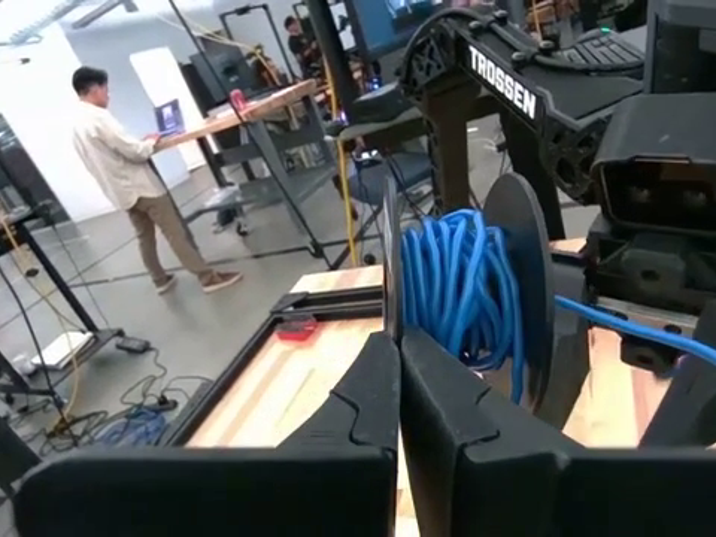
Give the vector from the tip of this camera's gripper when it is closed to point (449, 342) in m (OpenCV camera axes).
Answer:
(0.015, -0.002, 0.011)

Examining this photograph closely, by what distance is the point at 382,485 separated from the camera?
0.03 metres

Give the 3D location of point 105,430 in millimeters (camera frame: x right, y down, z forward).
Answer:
(-1203, 769, 2253)

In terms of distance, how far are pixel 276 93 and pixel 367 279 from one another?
2627 millimetres

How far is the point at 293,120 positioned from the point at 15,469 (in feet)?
8.71

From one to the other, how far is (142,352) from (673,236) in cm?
305.4

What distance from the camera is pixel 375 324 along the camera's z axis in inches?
32.24

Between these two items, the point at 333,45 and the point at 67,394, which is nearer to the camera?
the point at 333,45

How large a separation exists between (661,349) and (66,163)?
6157mm

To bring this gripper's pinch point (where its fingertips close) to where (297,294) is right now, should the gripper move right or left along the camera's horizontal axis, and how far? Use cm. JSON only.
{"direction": "left", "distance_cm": 13.1}

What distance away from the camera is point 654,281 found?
0.656 ft

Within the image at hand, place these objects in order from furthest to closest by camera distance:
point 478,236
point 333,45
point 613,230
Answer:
1. point 333,45
2. point 613,230
3. point 478,236

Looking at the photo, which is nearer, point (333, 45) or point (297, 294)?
point (297, 294)

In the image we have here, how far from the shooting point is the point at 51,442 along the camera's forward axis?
2.32 meters

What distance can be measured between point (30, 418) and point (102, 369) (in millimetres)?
432

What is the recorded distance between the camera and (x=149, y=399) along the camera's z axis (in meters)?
2.36

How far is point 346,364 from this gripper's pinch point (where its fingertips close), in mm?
651

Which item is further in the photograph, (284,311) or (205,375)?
(205,375)

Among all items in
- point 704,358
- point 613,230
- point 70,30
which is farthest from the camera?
point 70,30

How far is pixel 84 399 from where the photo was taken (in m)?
2.59

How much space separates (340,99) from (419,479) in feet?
3.78

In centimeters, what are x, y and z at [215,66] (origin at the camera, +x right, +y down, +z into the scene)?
(-105.3, -149.3, 354.7)

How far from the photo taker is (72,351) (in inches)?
107.83

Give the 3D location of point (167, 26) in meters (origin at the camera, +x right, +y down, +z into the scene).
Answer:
(-2.107, -2.685, 5.293)

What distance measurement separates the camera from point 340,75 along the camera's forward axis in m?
1.12

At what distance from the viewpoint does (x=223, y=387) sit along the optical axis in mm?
794

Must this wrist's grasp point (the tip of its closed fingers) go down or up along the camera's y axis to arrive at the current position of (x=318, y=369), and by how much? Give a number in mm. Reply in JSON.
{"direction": "down", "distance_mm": 139}
